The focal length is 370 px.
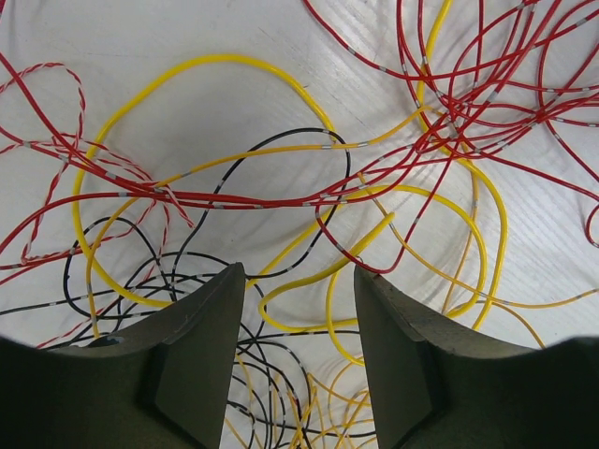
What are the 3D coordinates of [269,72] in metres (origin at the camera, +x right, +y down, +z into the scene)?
(-0.008, -0.067, 0.152)

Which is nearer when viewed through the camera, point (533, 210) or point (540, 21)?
point (540, 21)

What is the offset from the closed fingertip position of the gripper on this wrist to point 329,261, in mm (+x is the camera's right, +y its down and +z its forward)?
(22, -3, 40)

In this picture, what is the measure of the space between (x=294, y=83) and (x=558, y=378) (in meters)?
0.142

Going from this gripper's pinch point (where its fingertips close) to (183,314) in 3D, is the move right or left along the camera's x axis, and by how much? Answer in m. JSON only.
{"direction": "left", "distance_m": 0.025}

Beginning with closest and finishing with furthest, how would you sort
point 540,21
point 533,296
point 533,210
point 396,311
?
1. point 396,311
2. point 540,21
3. point 533,210
4. point 533,296

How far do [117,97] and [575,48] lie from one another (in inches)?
7.58

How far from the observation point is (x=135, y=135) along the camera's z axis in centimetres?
16.3

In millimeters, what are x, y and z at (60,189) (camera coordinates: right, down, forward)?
(-108, -21, 174)

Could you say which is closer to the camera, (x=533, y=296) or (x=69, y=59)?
(x=69, y=59)

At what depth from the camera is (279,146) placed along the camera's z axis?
0.540 ft

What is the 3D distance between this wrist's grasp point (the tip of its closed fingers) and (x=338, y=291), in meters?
0.057

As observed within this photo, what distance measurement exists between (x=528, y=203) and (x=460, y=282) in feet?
0.171

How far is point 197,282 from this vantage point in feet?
0.641

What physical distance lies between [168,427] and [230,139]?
122 millimetres

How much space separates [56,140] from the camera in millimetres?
165

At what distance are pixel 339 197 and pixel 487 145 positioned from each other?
71 millimetres

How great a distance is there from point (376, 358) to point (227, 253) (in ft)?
0.336

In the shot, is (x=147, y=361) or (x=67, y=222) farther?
(x=67, y=222)

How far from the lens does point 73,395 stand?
0.156ft

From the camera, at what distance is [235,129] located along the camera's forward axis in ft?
0.530

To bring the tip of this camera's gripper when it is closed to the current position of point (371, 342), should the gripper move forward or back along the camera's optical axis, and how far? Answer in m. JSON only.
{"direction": "back", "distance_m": 0.034}

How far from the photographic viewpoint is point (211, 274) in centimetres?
19.3

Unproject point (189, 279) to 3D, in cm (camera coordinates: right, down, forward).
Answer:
(-5.3, 2.4, 19.4)

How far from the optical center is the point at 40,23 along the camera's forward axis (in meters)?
0.145

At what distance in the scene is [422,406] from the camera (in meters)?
0.066

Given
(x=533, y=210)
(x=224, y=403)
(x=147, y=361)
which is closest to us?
(x=147, y=361)
